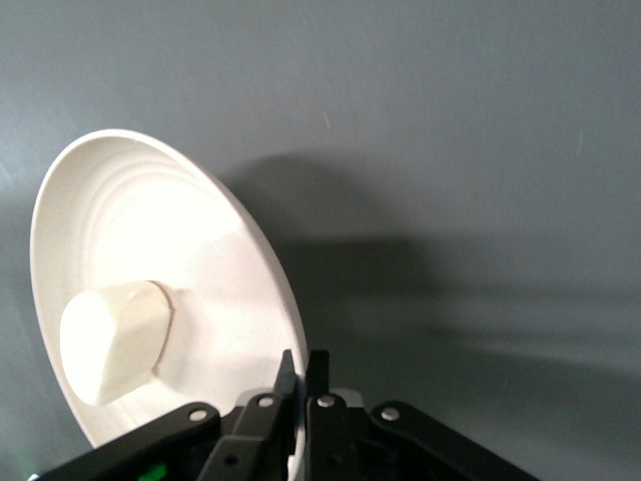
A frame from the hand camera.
Q1. When you look at this photo, can you tell me which of the two, the surface at (531, 295) or the surface at (188, 433), is positioned farther away from the camera that took it?
A1. The surface at (531, 295), it's more distant.

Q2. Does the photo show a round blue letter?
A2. no

Q3. Quick one: depth of the bun in inches?
A3. 7.1 inches or so.

Q4. The surface at (190, 210) is how far from the surface at (378, 394) in inches?
A4. Around 5.7 inches, point to point.

